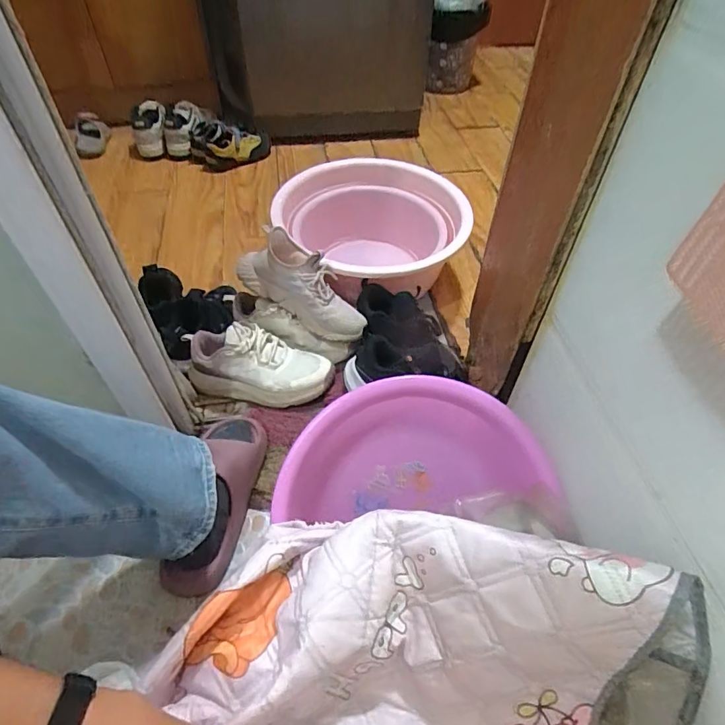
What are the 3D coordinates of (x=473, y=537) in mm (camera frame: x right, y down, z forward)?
(102, 162, 443)

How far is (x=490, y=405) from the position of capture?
0.59m

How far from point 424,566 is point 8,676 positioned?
330 mm

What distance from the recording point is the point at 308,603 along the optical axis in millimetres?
461

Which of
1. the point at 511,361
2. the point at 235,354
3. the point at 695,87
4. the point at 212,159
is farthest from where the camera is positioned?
the point at 212,159

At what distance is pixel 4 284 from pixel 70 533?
0.843 feet

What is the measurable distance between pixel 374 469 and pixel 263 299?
0.37m

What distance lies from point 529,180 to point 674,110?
0.16 m

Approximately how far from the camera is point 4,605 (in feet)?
2.07

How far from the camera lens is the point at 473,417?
2.205ft

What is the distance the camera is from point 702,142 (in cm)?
40.2

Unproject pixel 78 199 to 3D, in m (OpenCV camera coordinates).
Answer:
(-0.278, -0.159, 0.469)

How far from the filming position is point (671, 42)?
357 mm

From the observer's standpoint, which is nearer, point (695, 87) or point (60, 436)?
point (695, 87)

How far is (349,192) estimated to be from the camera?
1.05 m

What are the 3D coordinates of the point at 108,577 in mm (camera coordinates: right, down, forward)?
(-351, 298, 663)

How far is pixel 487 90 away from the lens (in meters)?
1.59

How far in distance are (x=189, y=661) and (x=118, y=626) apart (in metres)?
0.20

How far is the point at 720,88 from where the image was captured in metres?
0.37

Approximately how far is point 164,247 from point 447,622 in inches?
42.84

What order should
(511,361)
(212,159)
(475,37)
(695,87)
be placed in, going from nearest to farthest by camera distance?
(695,87), (511,361), (212,159), (475,37)

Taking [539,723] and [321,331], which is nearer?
[539,723]
